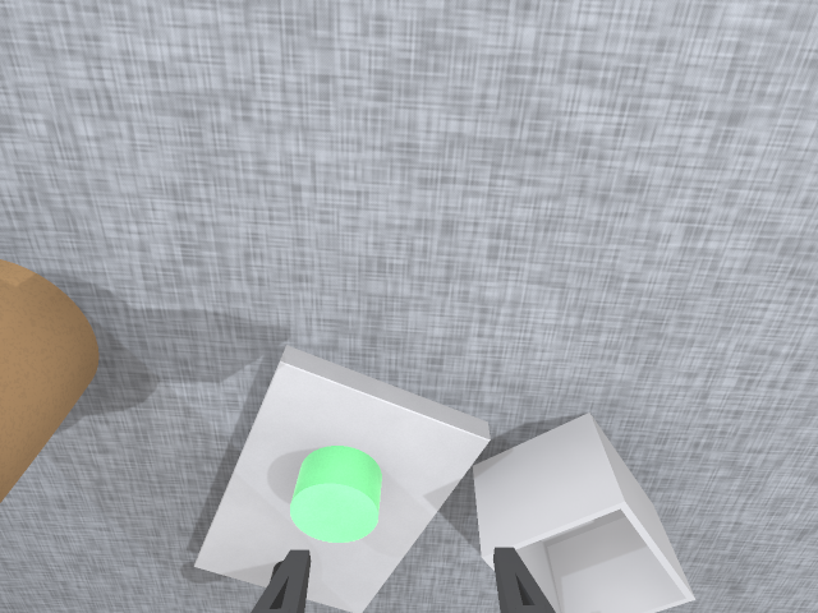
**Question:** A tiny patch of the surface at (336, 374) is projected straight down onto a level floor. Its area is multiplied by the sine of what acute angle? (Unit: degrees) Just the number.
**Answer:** 1

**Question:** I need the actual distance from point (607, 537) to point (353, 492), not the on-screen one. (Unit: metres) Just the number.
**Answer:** 0.14

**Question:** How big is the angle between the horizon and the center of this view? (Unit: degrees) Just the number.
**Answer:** 60

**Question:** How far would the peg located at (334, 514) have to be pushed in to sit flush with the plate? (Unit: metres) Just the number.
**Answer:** 0.02

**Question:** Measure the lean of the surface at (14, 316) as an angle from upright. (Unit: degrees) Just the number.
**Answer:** 4

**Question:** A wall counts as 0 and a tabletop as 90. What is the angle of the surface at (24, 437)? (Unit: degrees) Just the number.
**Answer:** 3

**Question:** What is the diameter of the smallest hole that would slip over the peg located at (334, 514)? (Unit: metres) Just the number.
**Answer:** 0.04

